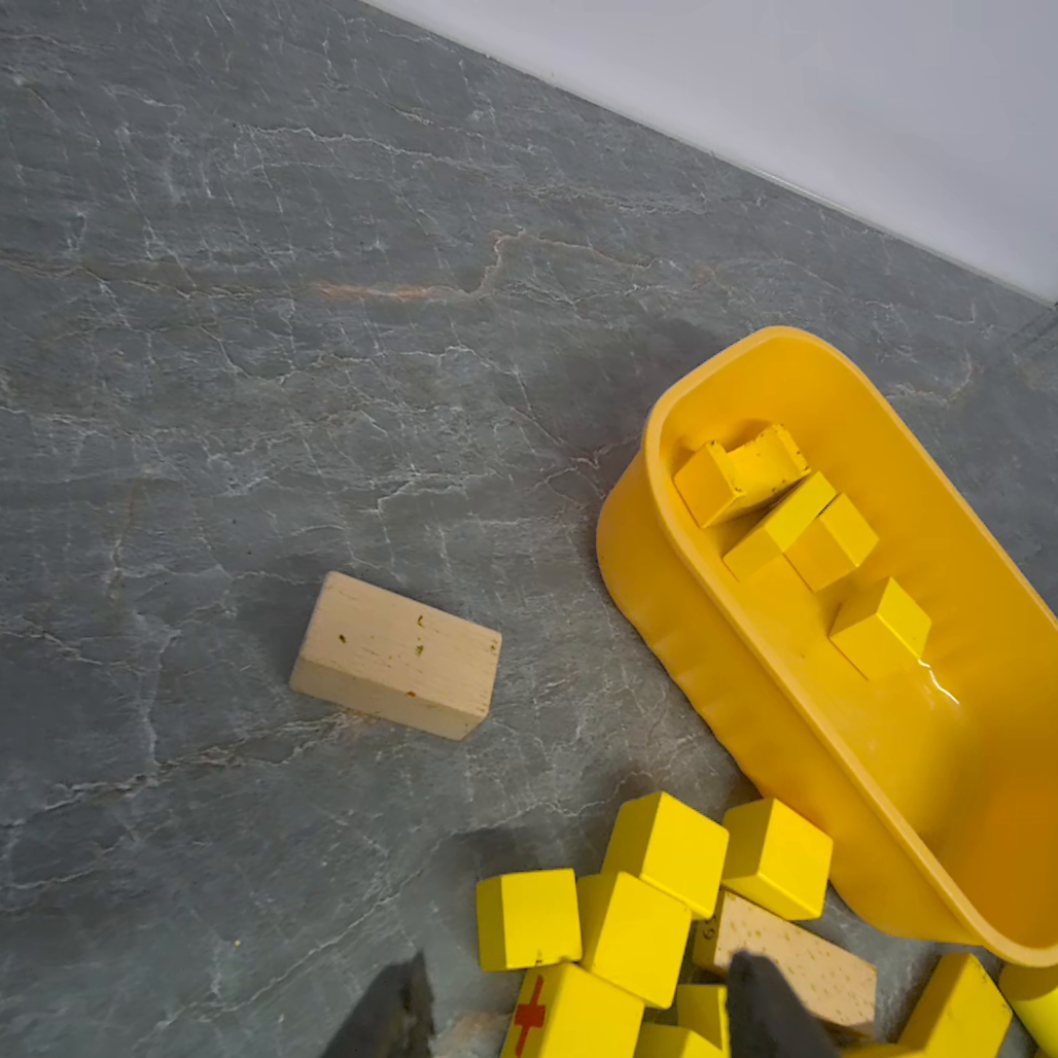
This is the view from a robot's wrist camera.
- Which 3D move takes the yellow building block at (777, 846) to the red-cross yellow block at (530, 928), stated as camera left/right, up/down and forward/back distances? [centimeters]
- left: 8.7cm / down: 0.9cm / back: 4.5cm
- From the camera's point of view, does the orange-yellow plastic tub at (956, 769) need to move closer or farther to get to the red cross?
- closer
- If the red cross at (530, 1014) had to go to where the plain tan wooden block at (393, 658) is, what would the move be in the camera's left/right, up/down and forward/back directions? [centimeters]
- left: 4.2cm / up: 10.0cm / forward: 0.5cm
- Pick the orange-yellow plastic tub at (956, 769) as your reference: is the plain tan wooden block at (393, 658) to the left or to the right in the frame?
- left
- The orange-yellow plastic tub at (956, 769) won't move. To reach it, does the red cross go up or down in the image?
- up
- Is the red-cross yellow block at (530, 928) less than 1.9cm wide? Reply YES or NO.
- NO
